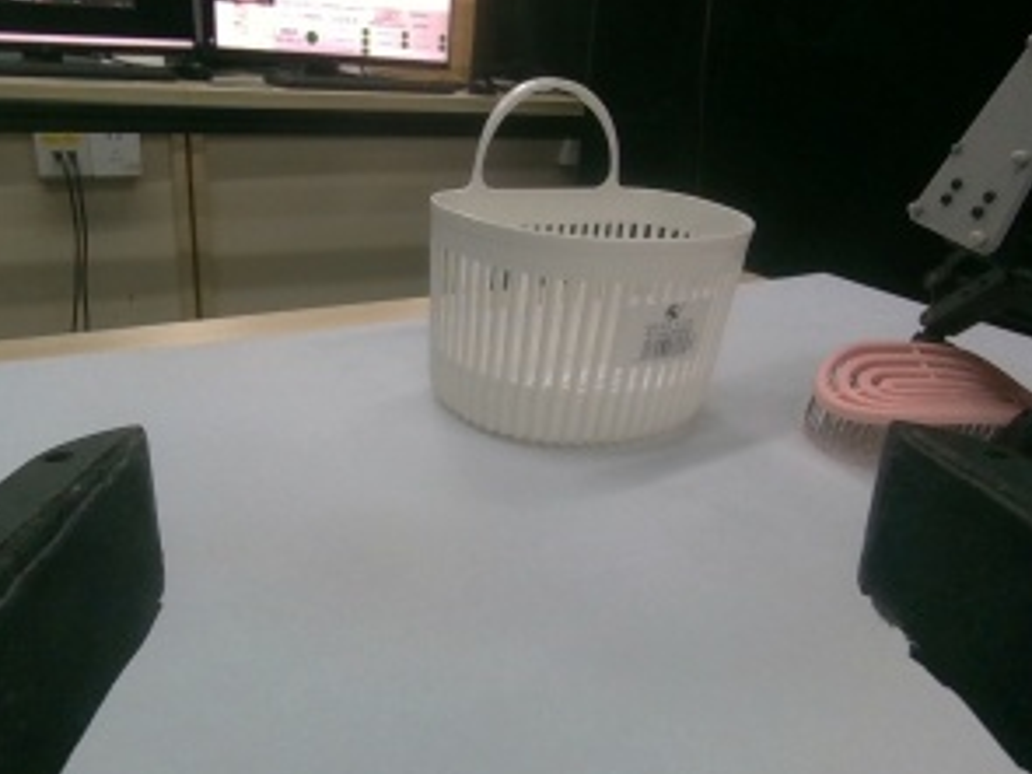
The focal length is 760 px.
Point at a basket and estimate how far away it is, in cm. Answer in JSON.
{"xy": [585, 274], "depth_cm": 31.8}
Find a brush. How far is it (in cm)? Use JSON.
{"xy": [932, 383], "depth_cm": 37.2}
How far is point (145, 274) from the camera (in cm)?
145.0
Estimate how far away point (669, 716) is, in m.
0.218
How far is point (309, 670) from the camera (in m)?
0.225
